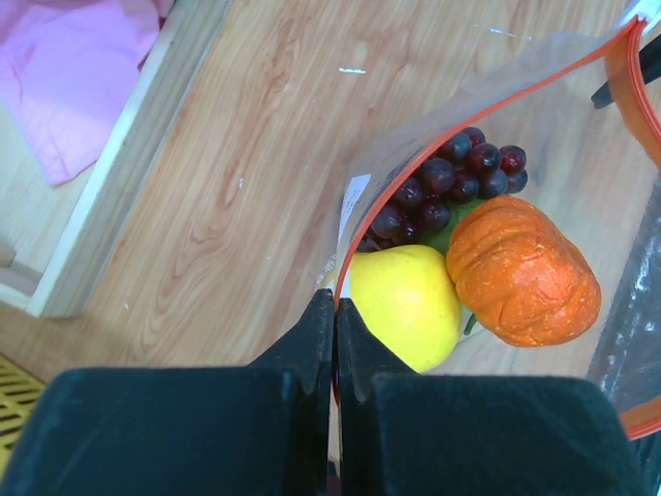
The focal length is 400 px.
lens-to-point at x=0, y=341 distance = 404 mm
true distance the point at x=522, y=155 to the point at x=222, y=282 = 277 mm
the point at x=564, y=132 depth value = 365 mm
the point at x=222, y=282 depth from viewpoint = 385 mm
